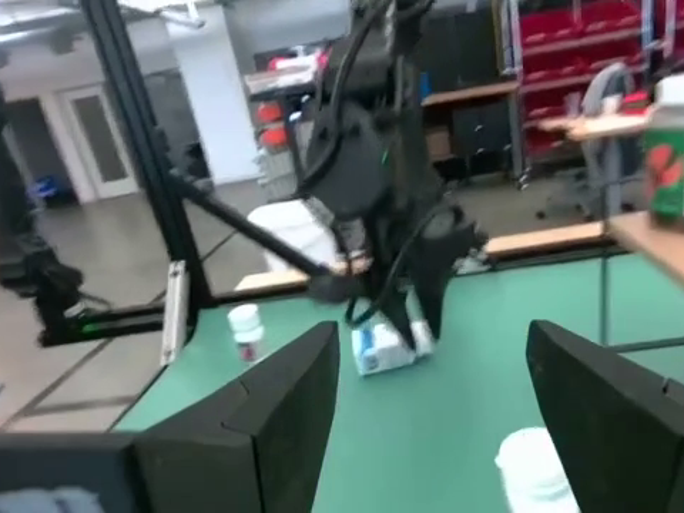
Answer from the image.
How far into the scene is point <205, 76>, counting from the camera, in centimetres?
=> approx. 536.3 cm
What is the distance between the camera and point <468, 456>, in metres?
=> approx. 0.363 m
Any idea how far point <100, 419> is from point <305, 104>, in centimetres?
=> approx. 190.8 cm
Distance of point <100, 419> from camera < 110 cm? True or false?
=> false
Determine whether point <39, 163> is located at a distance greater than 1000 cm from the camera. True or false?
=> false
